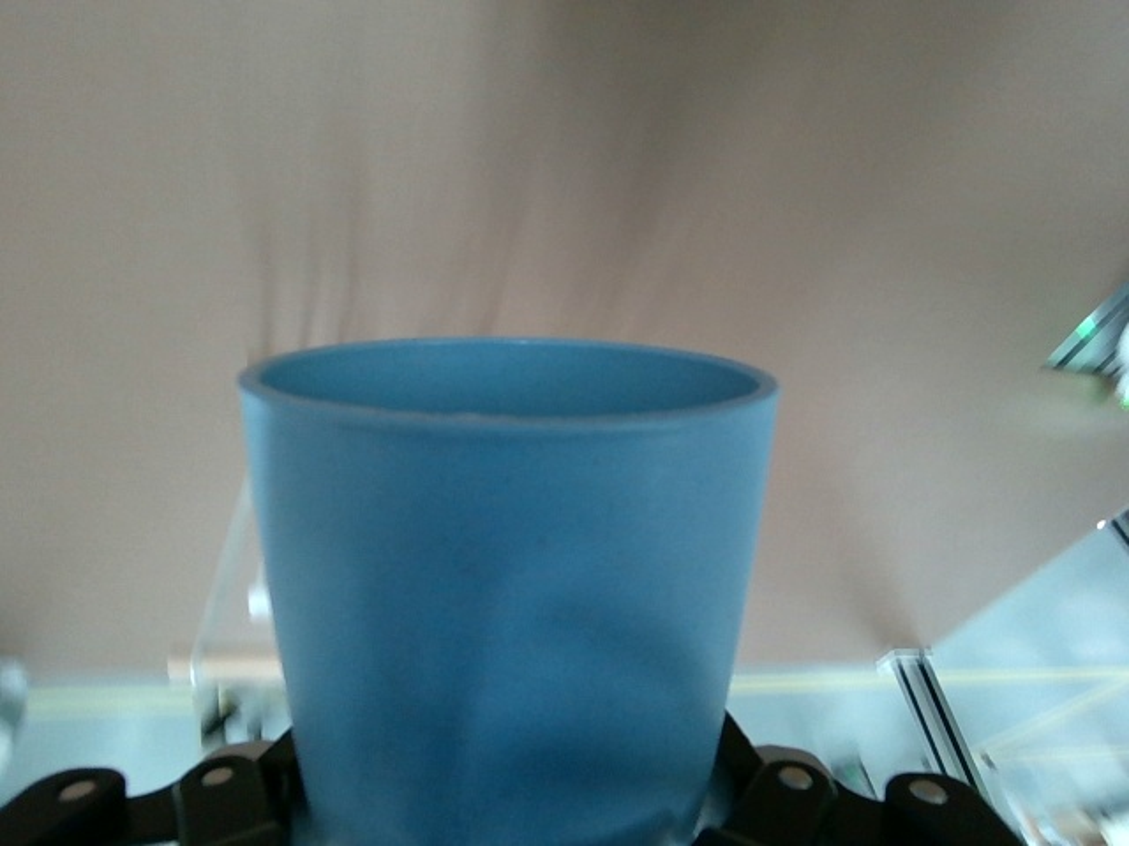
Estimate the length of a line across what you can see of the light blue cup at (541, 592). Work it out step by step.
Physical span ≈ 7.0 cm
Edges: (270, 592), (747, 592)
Apparent span = 747 - 270 = 477 px
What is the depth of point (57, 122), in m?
0.308
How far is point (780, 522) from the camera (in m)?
0.640
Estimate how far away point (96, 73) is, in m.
0.295
